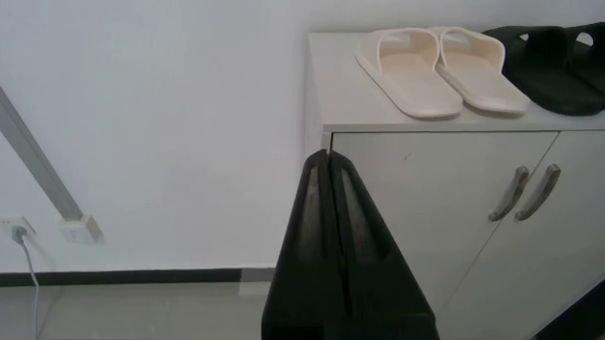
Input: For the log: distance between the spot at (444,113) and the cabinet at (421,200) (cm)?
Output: Roughly 13.6 cm in a straight line.
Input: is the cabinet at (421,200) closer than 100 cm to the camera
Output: Yep.
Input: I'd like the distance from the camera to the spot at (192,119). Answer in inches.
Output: Around 27.4 in.
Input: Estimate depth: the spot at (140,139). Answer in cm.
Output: I'd estimate 71.9 cm.
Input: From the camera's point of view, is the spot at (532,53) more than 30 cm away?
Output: Yep.
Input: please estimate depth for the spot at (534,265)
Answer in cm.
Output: I'd say 57.7 cm.
